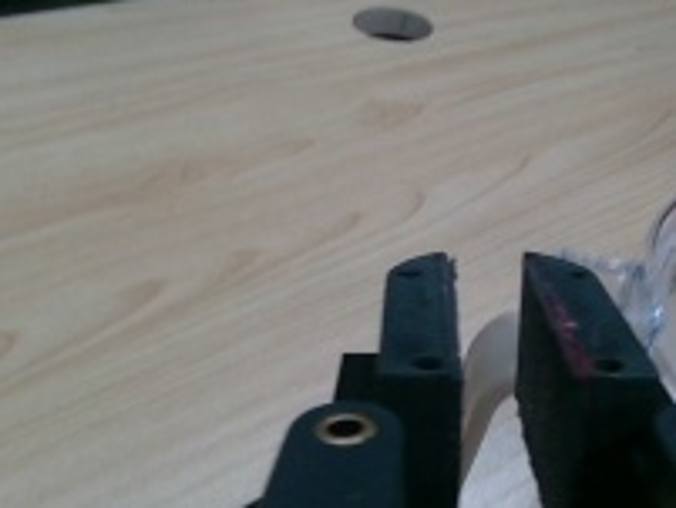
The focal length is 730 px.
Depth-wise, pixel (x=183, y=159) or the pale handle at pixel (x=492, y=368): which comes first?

The pale handle at pixel (x=492, y=368).

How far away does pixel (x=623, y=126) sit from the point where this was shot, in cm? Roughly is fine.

37 cm.

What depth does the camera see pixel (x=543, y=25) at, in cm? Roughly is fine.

47 cm.

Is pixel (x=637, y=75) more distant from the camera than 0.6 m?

No.

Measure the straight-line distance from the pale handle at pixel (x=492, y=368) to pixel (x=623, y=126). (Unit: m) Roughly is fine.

0.29 m.

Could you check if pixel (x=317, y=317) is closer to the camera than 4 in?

No.

